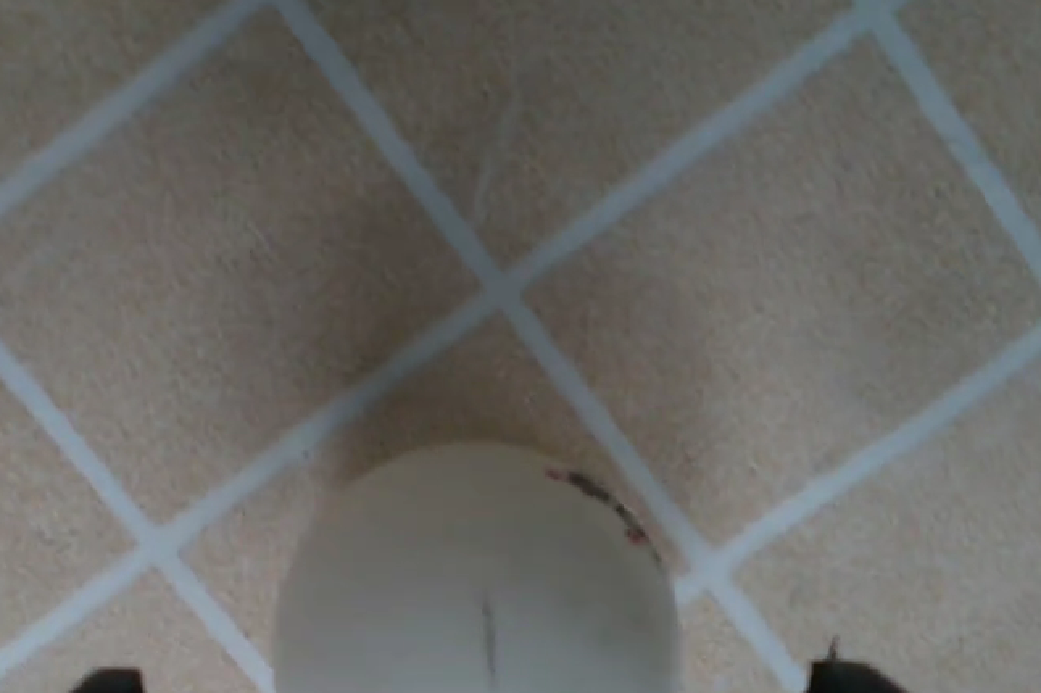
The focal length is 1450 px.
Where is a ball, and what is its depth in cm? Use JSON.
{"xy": [476, 647], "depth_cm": 12.6}
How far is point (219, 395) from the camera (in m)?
0.158
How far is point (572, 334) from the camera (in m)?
0.157
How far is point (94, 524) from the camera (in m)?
0.161
